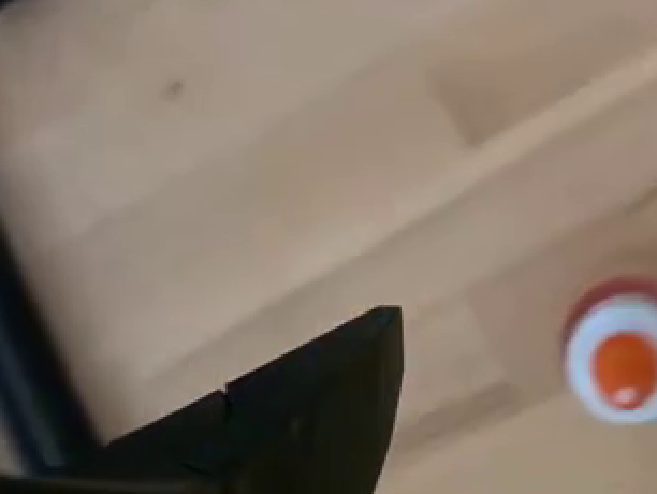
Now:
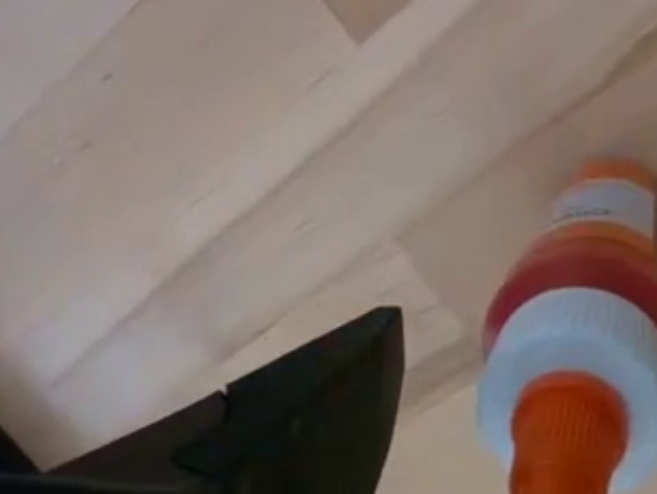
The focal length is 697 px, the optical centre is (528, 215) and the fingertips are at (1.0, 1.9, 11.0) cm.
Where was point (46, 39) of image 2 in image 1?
[238, 112]
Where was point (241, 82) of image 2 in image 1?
[376, 162]
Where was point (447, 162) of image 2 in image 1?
[515, 244]
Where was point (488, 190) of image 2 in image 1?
[540, 271]
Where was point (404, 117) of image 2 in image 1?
[490, 206]
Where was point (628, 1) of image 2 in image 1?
out of view
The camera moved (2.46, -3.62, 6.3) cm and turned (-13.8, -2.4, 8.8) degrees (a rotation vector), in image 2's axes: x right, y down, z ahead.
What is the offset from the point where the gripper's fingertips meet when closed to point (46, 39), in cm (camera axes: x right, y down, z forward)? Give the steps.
Same point in image 1: (238, 112)
Lens distortion: small
Corrected for the turn = (238, 112) rotated by (13.8, 2.4, -8.8) degrees = (230, -18)
Shift in x = 230 - 46 = 184 px
Pixels from centre = 230 - 528 = -298 px
Depth = (focal length * move right - pixels from centre * move ahead) / shift = (697 * 2.46 - (-298) * 6.3) / 184 = (1714.62 - (-1877.4)) / 184 = 3592.02 / 184 = 19.5 cm
Right of the camera ~ -13.7 cm
Down from the camera ~ -5.0 cm
From the fingertips = (right, down, depth) - fingertips = (-13.7, -5.0, 19.5) - (1.0, 1.9, 11.0) = (-14.7, -6.9, 8.5) cm
Between the fingers? no
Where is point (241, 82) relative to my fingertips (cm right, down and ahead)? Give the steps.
Same point in image 1: (376, 162)
Lens distortion: small
Corrected for the turn = (376, 162) rotated by (13.8, 2.4, -8.8) degrees = (381, 12)
Shift in x = 381 - 241 = 140 px
Pixels from centre = 381 - 528 = -147 px
Depth = (focal length * move right - pixels from centre * move ahead) / shift = (697 * 2.46 - (-147) * 6.3) / 140 = (1714.62 - (-926.1)) / 140 = 2640.72 / 140 = 18.9 cm
Right of the camera = (x - centre x) * depth / focal length = (241 - 528) * 18.9 / 697 = -7.8 cm
Down from the camera = (y - centre y) * depth / focal length = (82 - 215) * 18.9 / 697 = -3.6 cm
From the fingertips = (right, down, depth) - fingertips = (-7.8, -3.6, 18.9) - (1.0, 1.9, 11.0) = (-8.8, -5.5, 7.9) cm
Between the fingers? no
